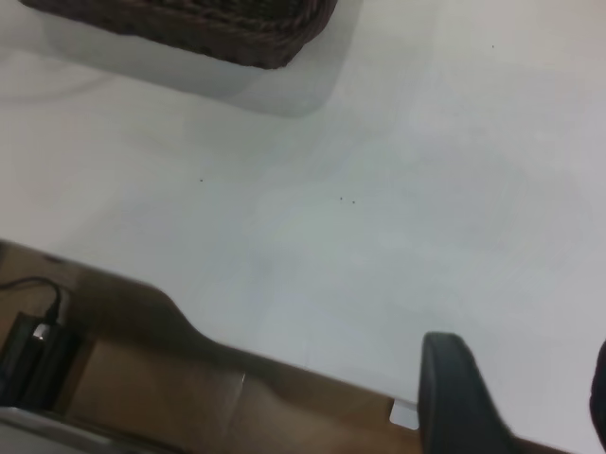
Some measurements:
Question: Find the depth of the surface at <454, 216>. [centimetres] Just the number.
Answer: 42.5

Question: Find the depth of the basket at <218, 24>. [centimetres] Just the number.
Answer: 36.0

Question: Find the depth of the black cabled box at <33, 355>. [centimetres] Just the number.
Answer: 119.7

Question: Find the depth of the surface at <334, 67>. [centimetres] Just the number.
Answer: 46.0

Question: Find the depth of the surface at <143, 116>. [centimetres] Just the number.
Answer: 45.0

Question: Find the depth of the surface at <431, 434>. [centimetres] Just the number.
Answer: 9.0

